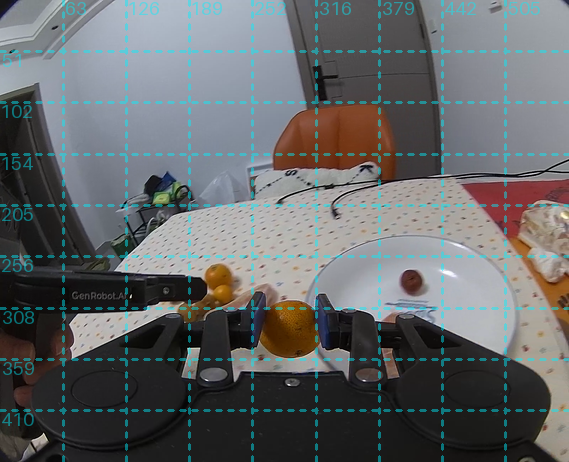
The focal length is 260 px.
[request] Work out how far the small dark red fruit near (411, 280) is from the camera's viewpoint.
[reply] 25.8 centimetres
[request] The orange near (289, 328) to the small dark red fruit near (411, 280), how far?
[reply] 18.8 centimetres
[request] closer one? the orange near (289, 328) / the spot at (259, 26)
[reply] The orange near (289, 328)
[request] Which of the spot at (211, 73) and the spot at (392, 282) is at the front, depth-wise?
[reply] The spot at (392, 282)
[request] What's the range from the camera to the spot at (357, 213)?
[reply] 46.5 centimetres
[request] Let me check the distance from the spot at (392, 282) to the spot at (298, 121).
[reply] 85.8 centimetres
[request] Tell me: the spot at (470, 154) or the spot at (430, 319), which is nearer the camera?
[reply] The spot at (430, 319)
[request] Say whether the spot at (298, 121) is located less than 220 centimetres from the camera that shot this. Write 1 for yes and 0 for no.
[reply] 1
